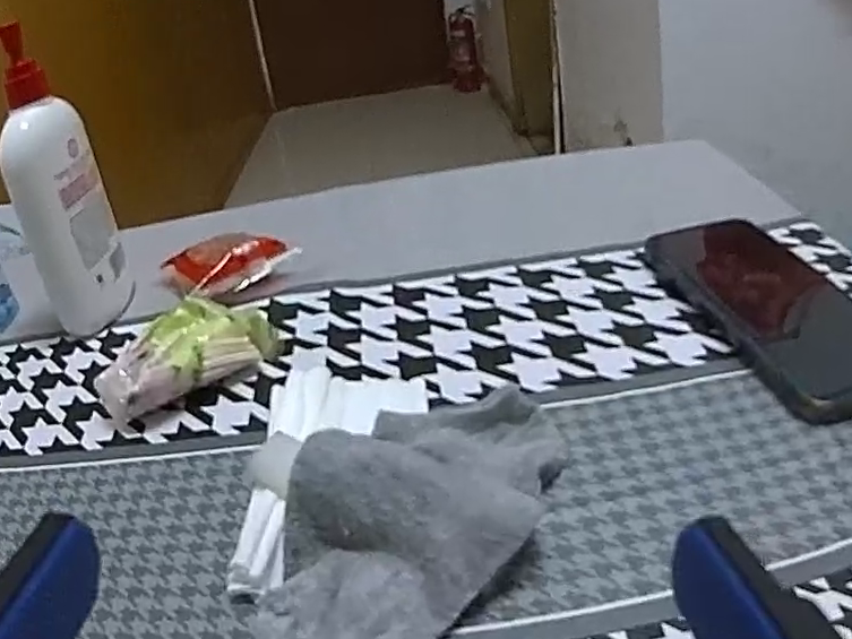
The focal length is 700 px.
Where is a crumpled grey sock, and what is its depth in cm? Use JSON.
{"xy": [418, 545], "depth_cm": 20.9}
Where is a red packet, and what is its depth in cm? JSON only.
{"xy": [229, 260], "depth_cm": 40.7}
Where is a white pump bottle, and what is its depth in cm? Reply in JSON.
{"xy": [61, 218], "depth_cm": 37.3}
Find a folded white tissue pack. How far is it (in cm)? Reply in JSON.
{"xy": [315, 409], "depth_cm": 29.5}
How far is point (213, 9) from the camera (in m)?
2.82
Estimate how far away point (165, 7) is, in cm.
219.6
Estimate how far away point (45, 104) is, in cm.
35.8
